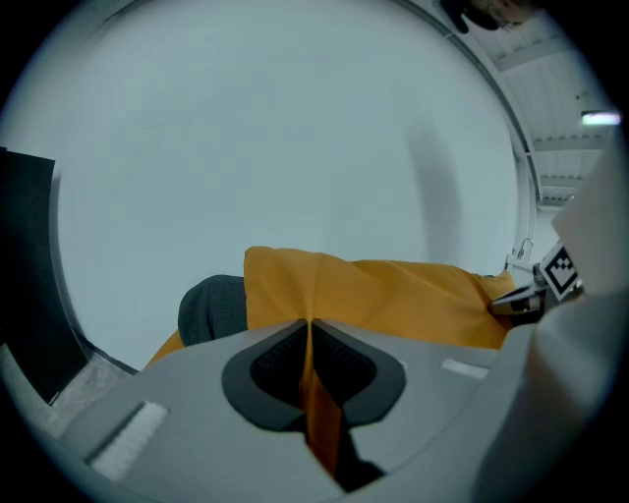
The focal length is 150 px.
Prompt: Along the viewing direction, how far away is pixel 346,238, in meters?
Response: 0.33

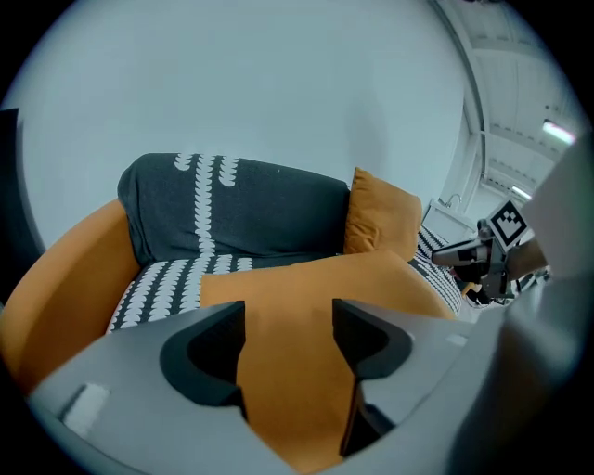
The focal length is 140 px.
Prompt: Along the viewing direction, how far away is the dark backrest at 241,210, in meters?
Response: 0.39

